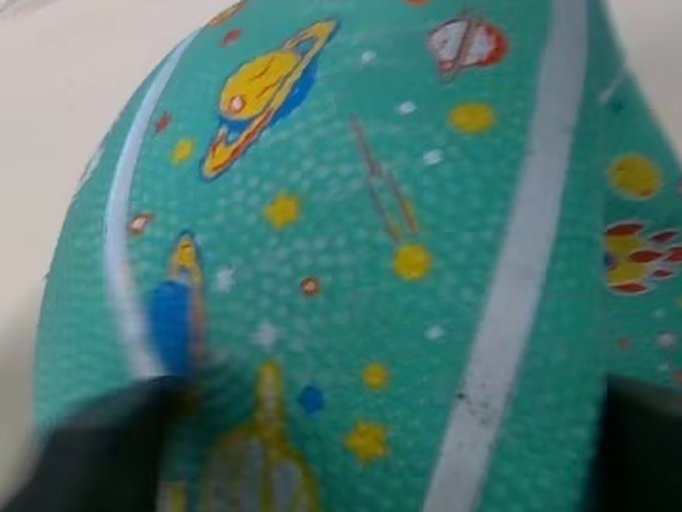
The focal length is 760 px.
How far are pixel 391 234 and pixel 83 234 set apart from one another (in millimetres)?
53

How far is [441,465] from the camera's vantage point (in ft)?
0.264

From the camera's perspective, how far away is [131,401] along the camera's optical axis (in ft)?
0.287

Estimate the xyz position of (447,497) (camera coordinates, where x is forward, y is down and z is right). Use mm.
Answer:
(80, 26, 11)

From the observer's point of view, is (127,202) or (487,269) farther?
(127,202)

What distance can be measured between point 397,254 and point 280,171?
2.1 centimetres

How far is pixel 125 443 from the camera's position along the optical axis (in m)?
0.081

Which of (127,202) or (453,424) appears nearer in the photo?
(453,424)

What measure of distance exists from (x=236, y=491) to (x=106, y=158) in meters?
0.060

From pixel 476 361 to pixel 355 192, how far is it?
0.084 feet

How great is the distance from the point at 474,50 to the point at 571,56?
0.045 feet

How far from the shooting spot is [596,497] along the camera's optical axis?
81 millimetres

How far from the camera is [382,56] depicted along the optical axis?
0.103m

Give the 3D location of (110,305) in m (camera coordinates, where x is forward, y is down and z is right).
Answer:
(0.106, 0.007, -0.033)

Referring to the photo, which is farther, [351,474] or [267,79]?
[267,79]

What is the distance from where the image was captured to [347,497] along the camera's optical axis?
8.4cm

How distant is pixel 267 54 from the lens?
112 mm

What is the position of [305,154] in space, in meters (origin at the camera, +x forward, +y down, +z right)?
(0.098, -0.013, -0.005)

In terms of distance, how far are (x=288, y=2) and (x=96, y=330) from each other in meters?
0.058

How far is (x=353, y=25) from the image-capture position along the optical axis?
0.356 ft

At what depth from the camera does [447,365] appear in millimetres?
83
